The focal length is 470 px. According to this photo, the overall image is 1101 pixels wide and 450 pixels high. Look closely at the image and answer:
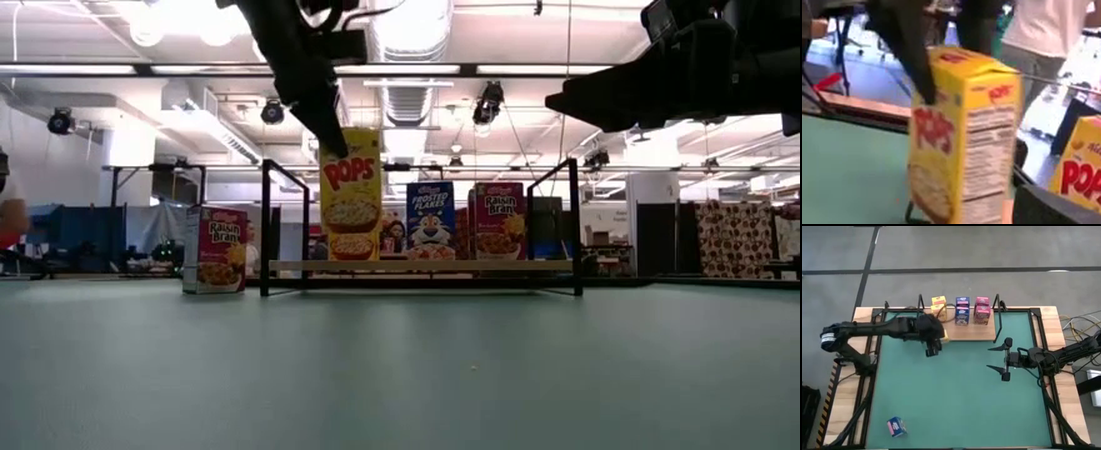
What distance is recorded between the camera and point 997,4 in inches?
14.79

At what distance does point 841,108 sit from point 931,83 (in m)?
0.470

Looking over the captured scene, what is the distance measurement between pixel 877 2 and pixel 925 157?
130mm

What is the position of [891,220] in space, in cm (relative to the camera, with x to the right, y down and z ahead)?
(-7.1, 12.9, 54.4)

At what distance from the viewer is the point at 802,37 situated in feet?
2.067

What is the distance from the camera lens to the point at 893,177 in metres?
0.662

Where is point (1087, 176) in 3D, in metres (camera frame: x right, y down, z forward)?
(0.112, 0.056, 0.433)

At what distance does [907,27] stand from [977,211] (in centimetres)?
14.9

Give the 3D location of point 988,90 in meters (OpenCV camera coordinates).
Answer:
(0.023, -0.014, 0.330)

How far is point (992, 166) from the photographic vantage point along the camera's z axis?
0.359 meters

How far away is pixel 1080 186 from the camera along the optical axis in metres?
0.439

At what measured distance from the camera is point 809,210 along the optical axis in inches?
19.79

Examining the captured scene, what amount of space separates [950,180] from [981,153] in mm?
32

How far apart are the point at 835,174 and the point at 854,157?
0.255 feet

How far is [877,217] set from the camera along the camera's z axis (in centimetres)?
54.0

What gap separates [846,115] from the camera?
0.799m

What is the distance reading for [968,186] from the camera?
35.4 cm
